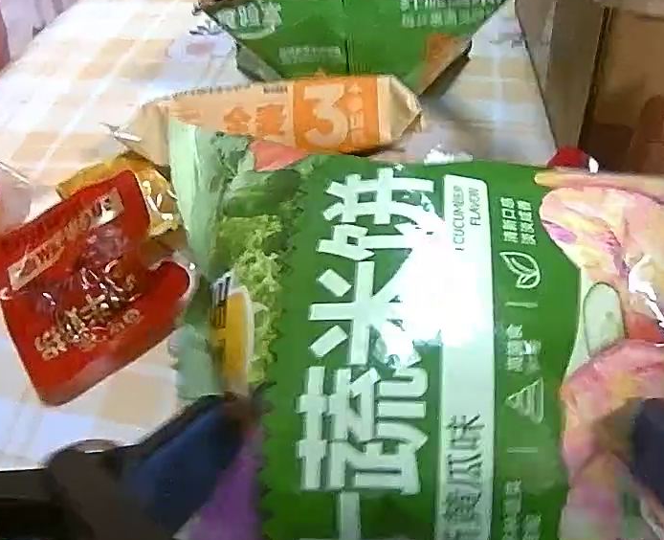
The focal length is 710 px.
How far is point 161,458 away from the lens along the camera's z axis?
0.106 meters

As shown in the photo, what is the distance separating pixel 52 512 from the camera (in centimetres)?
8.9

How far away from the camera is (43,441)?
0.208m

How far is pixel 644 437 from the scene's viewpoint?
0.370ft

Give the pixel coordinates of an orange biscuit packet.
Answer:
(301, 116)

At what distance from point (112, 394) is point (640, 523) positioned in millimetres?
165

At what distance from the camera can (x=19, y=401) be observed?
0.220 meters

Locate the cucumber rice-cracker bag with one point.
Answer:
(407, 355)

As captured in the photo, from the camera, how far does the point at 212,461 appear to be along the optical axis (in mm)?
118

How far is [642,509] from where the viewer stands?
11.0 cm

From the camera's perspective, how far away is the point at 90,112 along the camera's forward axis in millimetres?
357

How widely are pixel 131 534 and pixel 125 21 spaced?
43.4 cm

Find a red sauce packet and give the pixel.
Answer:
(86,293)

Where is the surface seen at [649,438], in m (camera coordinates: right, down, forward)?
(0.053, 0.029, 0.111)

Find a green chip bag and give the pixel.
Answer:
(359, 11)

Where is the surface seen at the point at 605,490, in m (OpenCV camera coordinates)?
(0.045, 0.038, 0.112)
